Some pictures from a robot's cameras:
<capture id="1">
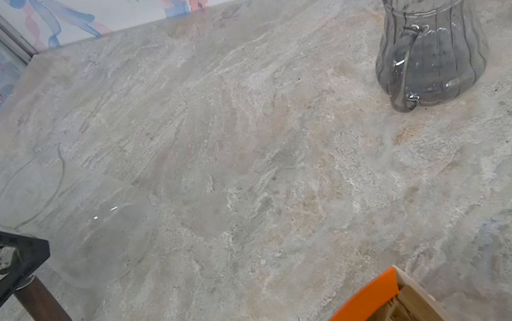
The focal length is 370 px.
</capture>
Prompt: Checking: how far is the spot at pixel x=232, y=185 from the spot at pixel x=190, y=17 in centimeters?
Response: 36.1

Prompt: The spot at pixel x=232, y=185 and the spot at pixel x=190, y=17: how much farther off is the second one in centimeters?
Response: 25.2

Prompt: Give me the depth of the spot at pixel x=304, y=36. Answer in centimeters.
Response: 51.1

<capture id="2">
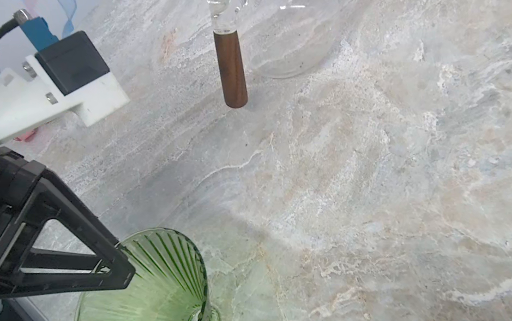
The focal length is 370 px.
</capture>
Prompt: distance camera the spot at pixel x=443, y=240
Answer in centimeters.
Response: 25.1

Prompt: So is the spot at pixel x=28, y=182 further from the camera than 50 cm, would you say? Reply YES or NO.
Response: NO

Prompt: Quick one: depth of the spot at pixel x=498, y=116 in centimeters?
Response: 27.9

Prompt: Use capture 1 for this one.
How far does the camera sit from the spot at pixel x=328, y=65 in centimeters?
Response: 45.9

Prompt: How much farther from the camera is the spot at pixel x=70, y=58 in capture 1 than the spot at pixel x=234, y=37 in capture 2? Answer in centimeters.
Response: 44.1

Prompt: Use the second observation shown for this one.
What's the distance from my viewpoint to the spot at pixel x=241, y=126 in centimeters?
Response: 39.1

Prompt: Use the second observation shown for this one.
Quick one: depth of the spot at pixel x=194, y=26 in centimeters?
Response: 51.0

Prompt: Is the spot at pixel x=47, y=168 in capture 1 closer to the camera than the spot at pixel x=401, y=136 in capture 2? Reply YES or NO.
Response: NO

